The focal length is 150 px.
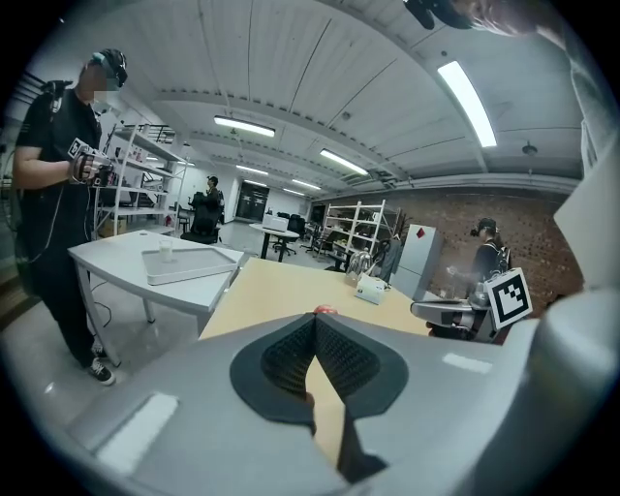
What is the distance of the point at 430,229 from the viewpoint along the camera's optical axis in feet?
6.870

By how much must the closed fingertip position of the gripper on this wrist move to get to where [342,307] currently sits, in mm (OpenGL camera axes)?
(116, -207, -459)

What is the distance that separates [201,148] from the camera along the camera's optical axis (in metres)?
3.586

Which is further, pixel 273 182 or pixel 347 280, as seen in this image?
pixel 273 182

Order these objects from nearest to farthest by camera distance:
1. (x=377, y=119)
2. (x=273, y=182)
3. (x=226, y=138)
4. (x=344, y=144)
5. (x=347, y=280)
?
(x=347, y=280) < (x=377, y=119) < (x=344, y=144) < (x=226, y=138) < (x=273, y=182)

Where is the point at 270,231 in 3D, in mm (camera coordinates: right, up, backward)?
(-726, 234, -2489)

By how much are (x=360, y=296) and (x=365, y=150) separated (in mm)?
3061

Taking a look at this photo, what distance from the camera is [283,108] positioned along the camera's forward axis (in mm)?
1954

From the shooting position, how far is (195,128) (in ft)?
8.633

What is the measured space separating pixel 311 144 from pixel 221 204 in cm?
242.3

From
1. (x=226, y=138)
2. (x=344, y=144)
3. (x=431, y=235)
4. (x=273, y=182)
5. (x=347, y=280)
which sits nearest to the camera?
(x=347, y=280)

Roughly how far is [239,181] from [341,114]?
463.4 centimetres

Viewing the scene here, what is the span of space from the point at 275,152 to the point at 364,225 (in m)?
3.373

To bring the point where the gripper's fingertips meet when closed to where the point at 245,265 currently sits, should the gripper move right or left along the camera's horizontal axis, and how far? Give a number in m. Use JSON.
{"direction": "left", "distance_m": 0.362}

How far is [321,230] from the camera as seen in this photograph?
5291 mm

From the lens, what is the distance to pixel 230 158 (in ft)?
14.637

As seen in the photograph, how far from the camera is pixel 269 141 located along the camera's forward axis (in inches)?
128.85

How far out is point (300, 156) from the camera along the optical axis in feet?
12.659

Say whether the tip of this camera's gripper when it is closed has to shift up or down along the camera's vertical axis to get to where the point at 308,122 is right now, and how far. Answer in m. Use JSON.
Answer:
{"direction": "up", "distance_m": 2.222}

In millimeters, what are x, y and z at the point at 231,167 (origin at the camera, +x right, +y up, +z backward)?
(-3032, 2888, -4681)

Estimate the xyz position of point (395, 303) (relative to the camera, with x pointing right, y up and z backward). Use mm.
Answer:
(451, -322, -699)

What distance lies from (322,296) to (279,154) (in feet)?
14.423

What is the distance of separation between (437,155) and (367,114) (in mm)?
1510

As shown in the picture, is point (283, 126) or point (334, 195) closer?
point (283, 126)

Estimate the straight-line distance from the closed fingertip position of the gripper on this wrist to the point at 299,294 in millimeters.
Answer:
519

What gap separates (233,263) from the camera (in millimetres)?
618

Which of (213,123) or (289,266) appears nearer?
(289,266)
